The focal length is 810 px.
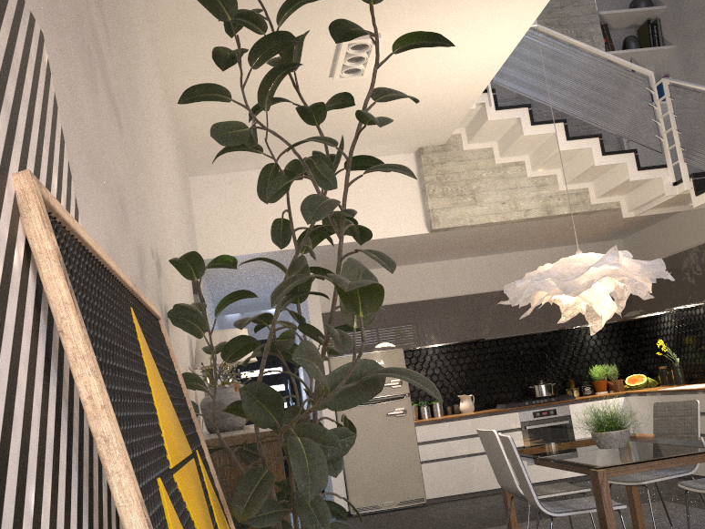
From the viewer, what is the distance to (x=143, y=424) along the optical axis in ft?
4.32

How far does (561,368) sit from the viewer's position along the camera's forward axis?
979 centimetres

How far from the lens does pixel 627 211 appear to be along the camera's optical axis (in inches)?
315

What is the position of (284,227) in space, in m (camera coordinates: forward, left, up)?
(3.04, 0.26, 0.14)

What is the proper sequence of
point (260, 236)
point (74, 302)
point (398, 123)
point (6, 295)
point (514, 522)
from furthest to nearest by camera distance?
point (260, 236) → point (398, 123) → point (514, 522) → point (74, 302) → point (6, 295)

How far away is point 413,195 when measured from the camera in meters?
7.99

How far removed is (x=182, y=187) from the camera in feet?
20.5

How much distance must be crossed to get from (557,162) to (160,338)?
6.12 m

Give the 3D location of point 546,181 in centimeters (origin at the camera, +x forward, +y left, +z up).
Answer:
(799, -190, 81)

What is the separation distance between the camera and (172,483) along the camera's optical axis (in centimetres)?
140

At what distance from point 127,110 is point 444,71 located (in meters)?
3.60

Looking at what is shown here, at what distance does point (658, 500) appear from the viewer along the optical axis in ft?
23.5

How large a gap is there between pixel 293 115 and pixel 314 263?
2.52 meters

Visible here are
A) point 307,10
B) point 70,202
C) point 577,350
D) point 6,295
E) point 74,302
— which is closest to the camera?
point 6,295

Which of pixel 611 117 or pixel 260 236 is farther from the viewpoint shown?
pixel 260 236

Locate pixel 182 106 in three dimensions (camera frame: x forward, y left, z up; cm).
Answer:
(599, 127, 117)

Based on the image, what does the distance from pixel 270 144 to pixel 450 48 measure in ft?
6.78

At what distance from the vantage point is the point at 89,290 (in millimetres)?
1244

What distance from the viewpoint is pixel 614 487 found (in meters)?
8.20

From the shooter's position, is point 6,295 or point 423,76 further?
point 423,76

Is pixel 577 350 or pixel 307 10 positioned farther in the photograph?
pixel 577 350

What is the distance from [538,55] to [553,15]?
4.41ft

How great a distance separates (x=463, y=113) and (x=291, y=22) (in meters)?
2.54
